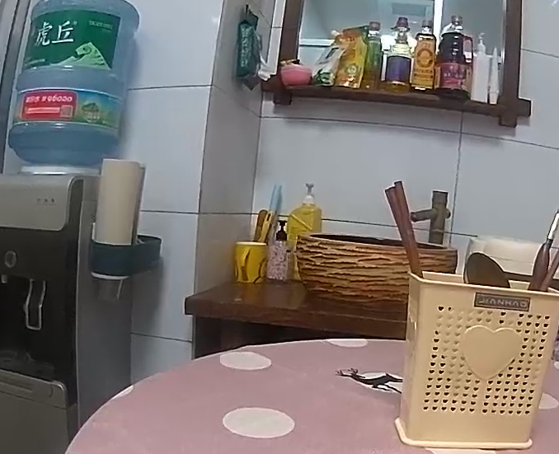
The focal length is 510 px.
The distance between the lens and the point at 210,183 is 120.5 cm.
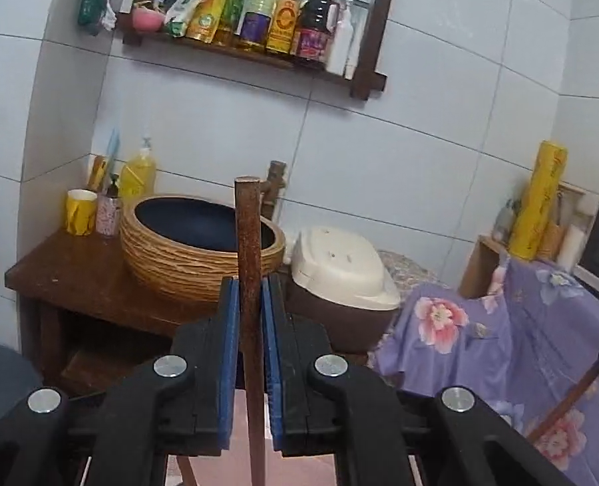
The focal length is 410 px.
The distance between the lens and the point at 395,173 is 120.8 cm.
